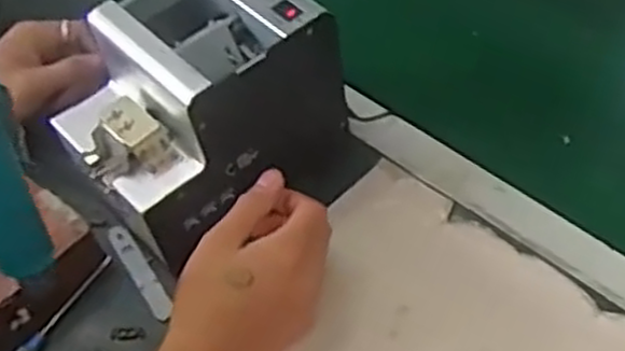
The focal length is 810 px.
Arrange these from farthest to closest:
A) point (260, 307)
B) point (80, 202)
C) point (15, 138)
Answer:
point (80, 202) > point (260, 307) > point (15, 138)

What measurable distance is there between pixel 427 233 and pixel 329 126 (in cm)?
11.3

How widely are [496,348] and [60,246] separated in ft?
1.035

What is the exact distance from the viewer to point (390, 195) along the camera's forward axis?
0.636 meters

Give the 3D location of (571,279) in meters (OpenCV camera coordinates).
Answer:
(0.189, 0.076, 0.569)

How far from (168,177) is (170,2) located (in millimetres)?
141

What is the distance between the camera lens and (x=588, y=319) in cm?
54.4

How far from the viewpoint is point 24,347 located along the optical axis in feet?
1.930

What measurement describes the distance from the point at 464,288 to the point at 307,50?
20.4 cm

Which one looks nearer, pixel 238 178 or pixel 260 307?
pixel 260 307

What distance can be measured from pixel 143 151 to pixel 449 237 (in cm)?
23.1

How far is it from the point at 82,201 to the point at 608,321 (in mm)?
410

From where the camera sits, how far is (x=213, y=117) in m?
0.554

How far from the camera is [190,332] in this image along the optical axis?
50.9cm

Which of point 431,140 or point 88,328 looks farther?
point 431,140

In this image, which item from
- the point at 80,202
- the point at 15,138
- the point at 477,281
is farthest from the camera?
the point at 80,202

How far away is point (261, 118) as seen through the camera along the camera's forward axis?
585 millimetres

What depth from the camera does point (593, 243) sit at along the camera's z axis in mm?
591

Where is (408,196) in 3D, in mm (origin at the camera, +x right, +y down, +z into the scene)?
(77, 17, 635)

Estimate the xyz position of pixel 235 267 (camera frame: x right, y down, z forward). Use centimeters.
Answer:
(-4.7, 5.9, 51.6)

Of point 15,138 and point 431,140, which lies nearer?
point 15,138

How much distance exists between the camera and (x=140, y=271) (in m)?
0.621

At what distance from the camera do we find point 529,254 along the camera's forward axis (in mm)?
588
